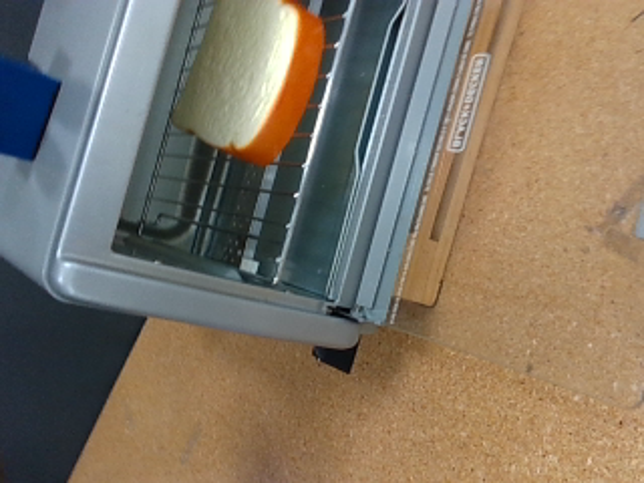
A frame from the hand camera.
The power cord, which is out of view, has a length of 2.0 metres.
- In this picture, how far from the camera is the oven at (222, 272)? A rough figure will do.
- Approx. 372 mm
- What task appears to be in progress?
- Food appears to be in the process of being heated in, placed in or removed from a kitchen appliance.
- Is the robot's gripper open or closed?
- The state of the gripper cannot be determined, as its jaws are not clearly visible in the photo.
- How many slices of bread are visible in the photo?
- One slice
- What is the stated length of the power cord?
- The stated length of the power cord is 2.0 metres.
